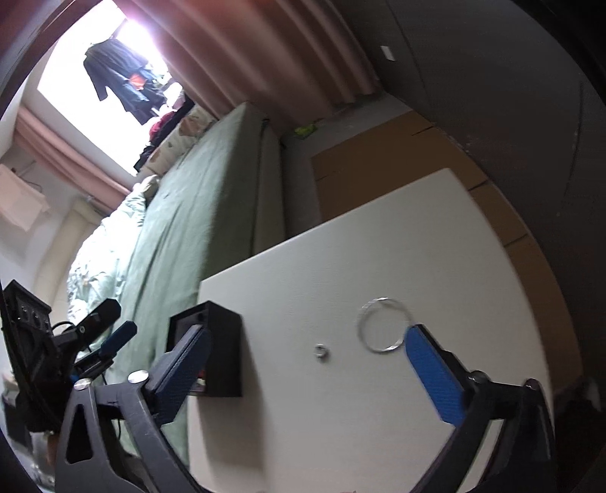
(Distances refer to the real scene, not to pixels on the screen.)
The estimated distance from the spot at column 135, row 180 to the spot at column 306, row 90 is 1615 mm.
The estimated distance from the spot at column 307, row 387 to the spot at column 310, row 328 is 62 mm.
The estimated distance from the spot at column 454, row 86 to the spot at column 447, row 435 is 879 mm.
